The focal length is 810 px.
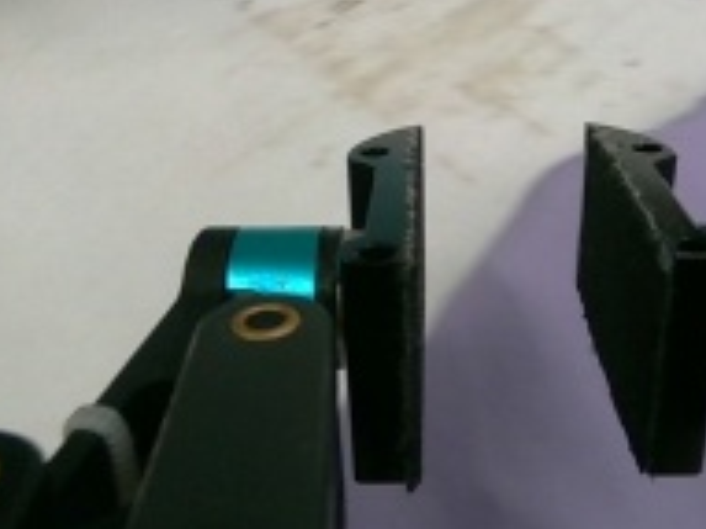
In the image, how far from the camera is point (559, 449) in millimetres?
143

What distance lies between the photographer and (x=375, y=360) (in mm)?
87

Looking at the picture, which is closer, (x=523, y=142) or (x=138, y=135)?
(x=523, y=142)

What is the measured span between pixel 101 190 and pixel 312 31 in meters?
0.072

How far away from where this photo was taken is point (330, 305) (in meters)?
0.088

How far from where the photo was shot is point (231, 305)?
81 millimetres

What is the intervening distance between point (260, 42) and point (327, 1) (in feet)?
0.078

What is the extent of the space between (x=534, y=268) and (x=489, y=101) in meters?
0.055

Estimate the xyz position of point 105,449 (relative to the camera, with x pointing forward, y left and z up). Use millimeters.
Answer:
(73, 21, -16)

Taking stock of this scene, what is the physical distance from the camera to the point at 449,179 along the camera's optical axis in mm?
187

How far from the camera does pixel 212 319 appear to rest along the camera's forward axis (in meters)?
0.079

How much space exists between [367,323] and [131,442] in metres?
0.026

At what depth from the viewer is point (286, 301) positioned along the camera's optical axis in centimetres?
8.0

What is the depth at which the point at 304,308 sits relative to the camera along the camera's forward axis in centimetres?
7.9

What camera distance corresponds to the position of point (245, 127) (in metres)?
0.209

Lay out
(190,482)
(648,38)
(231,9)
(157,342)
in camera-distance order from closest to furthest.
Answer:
(190,482) < (157,342) < (648,38) < (231,9)

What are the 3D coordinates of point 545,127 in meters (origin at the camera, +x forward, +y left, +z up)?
(0.191, -0.047, 0.033)

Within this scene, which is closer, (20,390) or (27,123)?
(20,390)

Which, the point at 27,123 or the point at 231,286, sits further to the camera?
the point at 27,123

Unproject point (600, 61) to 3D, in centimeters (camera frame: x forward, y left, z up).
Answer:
(20.1, -6.4, 5.3)

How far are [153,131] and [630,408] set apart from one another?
156mm

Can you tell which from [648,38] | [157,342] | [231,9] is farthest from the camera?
[231,9]

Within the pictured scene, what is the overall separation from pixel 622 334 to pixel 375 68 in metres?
0.135
